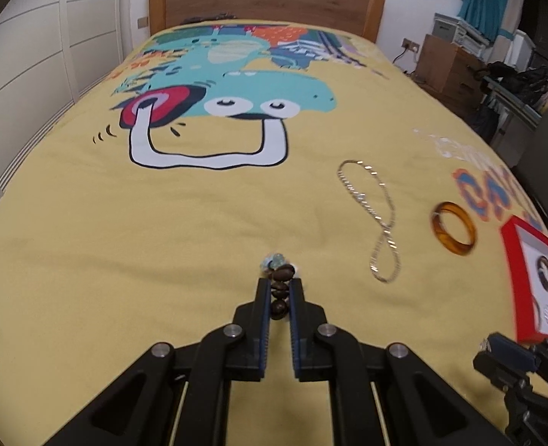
larger camera distance the bedspread at (169, 215) or the wooden nightstand at (447, 66):
the wooden nightstand
nearer to lens (point (177, 159) / point (132, 288)):
point (132, 288)
point (269, 135) camera depth:
313 mm
point (459, 315) depth value:
171 mm
